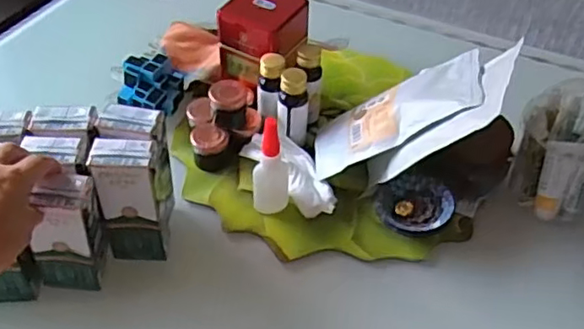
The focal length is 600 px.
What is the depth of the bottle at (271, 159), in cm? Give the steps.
Opposite edges: (269, 116), (271, 214)
Real span ≈ 10.2 cm
Span in the image = sqrt((271 - 269)^2 + (214 - 116)^2) = 98 px
Distance = focal length * real span / span in the image = 600 * 10.2 / 98 = 62.4 cm
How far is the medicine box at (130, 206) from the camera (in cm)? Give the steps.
Opposite edges: (125, 139), (138, 260)
Real span ≈ 11.6 cm
Span in the image = sqrt((138 - 125)^2 + (260 - 139)^2) = 122 px
Distance = focal length * real span / span in the image = 600 * 11.6 / 122 = 57.0 cm
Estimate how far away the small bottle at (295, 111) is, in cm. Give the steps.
Opposite edges: (295, 67), (295, 143)
Real span ≈ 8.7 cm
Span in the image = 143 - 67 = 76 px
Distance = focal length * real span / span in the image = 600 * 8.7 / 76 = 68.7 cm
